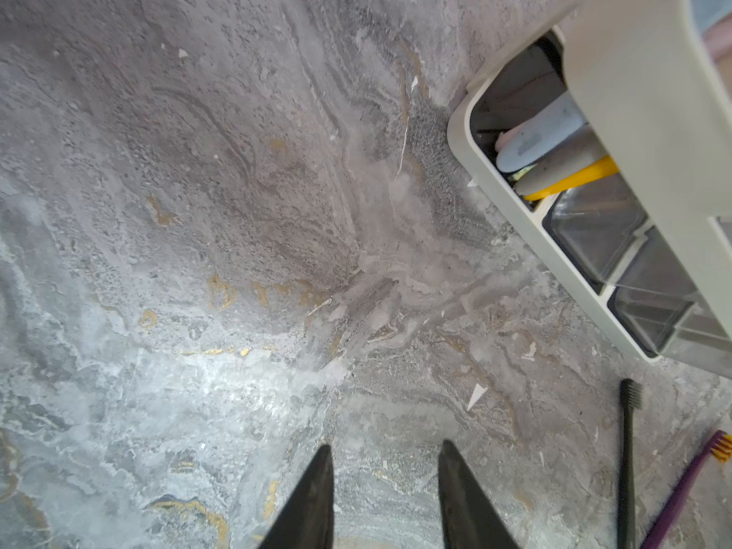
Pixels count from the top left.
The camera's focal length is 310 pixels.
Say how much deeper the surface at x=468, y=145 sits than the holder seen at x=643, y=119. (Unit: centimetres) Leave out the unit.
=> 7.2
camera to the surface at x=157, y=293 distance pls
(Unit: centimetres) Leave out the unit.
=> 15.2
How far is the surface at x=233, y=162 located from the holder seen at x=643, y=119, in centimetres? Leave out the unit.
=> 16.1
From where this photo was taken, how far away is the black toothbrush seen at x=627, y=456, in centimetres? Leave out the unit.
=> 23.8
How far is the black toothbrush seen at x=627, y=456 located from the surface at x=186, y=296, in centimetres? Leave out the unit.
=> 34.2
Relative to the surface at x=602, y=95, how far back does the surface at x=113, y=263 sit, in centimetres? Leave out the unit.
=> 5.5
